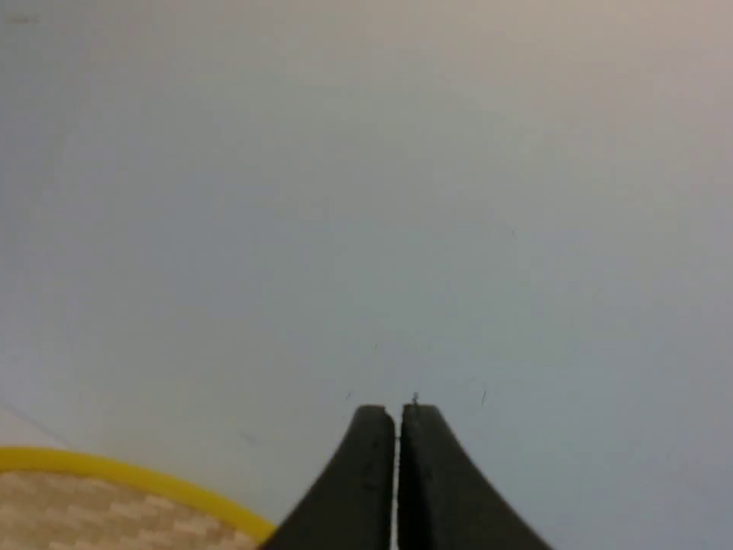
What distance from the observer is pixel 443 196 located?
1.903ft

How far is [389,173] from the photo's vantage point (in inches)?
22.74

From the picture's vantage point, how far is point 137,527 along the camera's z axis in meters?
0.527

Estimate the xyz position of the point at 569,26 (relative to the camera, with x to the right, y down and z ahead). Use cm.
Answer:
(16.5, -20.2, 56.0)

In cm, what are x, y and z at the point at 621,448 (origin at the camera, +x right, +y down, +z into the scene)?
(22.8, 15.4, 60.8)

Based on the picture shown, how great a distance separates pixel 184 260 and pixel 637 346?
15.66 inches

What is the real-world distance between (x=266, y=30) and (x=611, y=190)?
31.4 centimetres

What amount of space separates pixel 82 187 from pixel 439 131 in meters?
0.299

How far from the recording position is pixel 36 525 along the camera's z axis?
1.539 feet

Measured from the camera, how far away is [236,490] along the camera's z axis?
613mm

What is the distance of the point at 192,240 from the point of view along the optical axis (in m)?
0.587

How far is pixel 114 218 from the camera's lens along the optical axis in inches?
23.05

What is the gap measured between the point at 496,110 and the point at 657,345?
24.8 cm

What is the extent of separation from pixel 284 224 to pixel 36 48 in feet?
0.790

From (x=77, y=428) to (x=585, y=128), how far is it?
0.504m

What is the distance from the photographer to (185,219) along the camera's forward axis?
1.918 ft

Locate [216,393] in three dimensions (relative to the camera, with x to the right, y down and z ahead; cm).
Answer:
(-13.0, 10.3, 60.3)

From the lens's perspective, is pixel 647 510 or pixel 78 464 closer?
pixel 78 464

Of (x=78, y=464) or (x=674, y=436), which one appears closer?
(x=78, y=464)

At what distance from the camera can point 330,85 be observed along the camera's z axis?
0.568m
